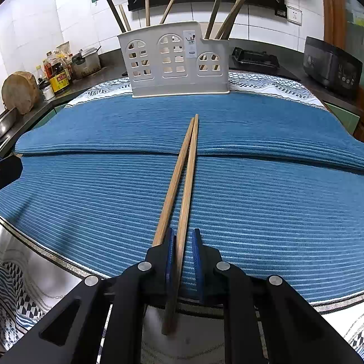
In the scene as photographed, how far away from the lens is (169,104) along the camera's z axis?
0.268 meters

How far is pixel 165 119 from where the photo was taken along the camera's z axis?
23.5 centimetres

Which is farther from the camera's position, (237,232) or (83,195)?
(83,195)

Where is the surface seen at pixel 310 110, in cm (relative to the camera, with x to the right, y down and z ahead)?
(24.5, -14.1, 24.1)

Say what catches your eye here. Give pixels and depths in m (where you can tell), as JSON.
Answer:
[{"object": "white patterned cloth", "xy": [363, 317]}, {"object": "white utensil holder", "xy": [179, 65], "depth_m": 0.247}, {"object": "ribbed blue mat", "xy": [266, 201], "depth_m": 0.140}]

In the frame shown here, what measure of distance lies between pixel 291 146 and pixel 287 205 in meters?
0.072

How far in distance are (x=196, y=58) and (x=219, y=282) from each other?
11.98 inches

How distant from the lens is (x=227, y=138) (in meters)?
0.184

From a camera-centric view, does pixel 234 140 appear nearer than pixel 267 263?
No

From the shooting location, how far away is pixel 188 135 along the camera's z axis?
0.641ft

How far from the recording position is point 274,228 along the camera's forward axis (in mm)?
123

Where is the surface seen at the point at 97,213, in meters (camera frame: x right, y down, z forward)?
(-0.081, 0.029, 0.149)

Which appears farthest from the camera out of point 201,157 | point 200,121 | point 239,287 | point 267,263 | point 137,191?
point 200,121

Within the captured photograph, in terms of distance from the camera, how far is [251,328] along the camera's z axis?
3.9 cm

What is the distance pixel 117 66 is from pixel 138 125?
3.264 feet

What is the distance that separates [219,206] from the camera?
5.62 inches

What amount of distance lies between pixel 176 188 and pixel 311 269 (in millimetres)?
138

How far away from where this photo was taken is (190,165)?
0.166 meters
